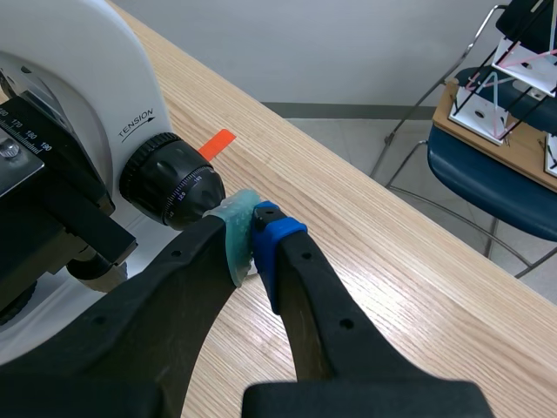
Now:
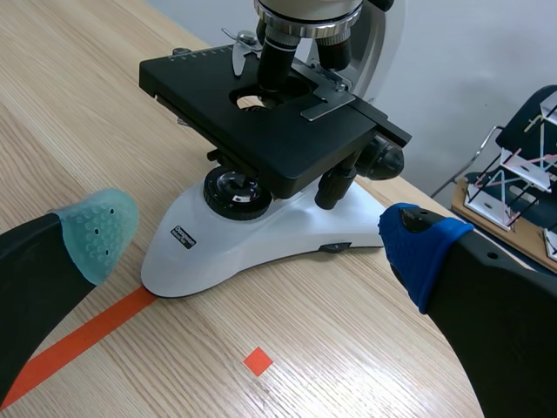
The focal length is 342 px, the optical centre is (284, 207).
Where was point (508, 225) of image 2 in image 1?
[501, 139]
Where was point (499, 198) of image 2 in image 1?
[494, 104]
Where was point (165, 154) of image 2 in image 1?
out of view
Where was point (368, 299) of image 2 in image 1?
[229, 352]
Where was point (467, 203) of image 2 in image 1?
[453, 115]
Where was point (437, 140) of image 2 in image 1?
[427, 29]
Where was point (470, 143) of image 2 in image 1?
[468, 27]
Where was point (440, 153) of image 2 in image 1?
[432, 45]
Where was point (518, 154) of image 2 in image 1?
[520, 45]
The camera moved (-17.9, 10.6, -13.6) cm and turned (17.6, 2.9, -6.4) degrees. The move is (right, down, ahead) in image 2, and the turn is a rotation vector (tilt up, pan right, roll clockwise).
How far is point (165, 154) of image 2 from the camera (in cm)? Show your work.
In image 1: out of view, so can't triangulate
Depth ≈ 44.6 cm
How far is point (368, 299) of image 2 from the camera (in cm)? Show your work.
In image 1: (229, 352)
Lens distortion: small
Without the rotation = (229, 352) rotated by (-17.6, -2.9, 6.4) degrees = (171, 492)
Parallax in x = 171 − 368 = -197 px
Pixels from centre = 171 − 284 = -113 px
Depth = (focal length × move right − pixels from centre × move ahead) / parallax = (342 × (-17.9) − (-113) × (-13.6)) / (-197) = (-6121.8 − 1536.8) / (-197) = -7658.6 / (-197) = 38.9 cm
